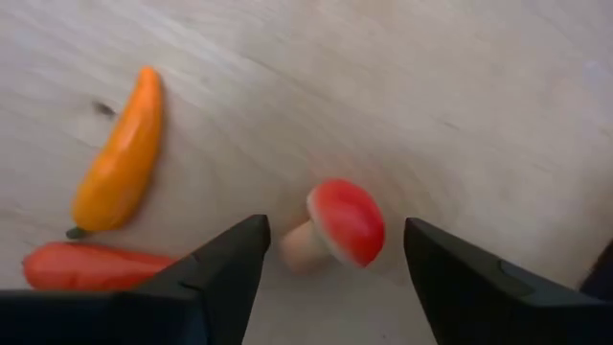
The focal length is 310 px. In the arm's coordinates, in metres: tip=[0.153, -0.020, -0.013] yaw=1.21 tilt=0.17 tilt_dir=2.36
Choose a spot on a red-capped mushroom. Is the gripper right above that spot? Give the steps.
Red-capped mushroom: pixel (343, 231)
Going straight down, the gripper lands at: (337, 227)
Offset right in the image ≈ -0.003 m
Offset up in the image ≈ 0.007 m
Image right, in the arm's axes = (cos(yaw), sin(yaw)) = (cos(1.21), sin(1.21)) = (0.353, 0.936)
Image up, in the arm's axes = (-sin(yaw), cos(yaw)) = (-0.936, 0.353)
Move = offset right × image right + offset up × image up = -0.003 × (0.353, 0.936) + 0.007 × (-0.936, 0.353) = (-0.008, 0.000) m
Goal = tip + move = (0.153, -0.020) + (-0.008, 0.000) = (0.145, -0.020) m
Distance to move = √((-0.008)² + 0.000²) = 0.008 m
Lined up (within 0.02 m)? 0.008 < 0.02, so yes
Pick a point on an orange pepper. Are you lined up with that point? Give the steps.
Orange pepper: pixel (113, 186)
Going straight down, the gripper lands at: (337, 227)
Offset right in the image ≈ -0.066 m
Offset up in the image ≈ 0.019 m
Image right, in the arm's axes = (cos(yaw), sin(yaw)) = (cos(1.21), sin(1.21)) = (0.353, 0.936)
Image up, in the arm's axes = (-sin(yaw), cos(yaw)) = (-0.936, 0.353)
Move = offset right × image right + offset up × image up = -0.066 × (0.353, 0.936) + 0.019 × (-0.936, 0.353) = (-0.041, -0.055) m
Goal = tip + move = (0.153, -0.020) + (-0.041, -0.055) = (0.112, -0.075) m
Distance to move = √((-0.041)² + (-0.055)²) = 0.069 m
Lined up (within 0.02 m)? 0.069 ≥ 0.02, so no
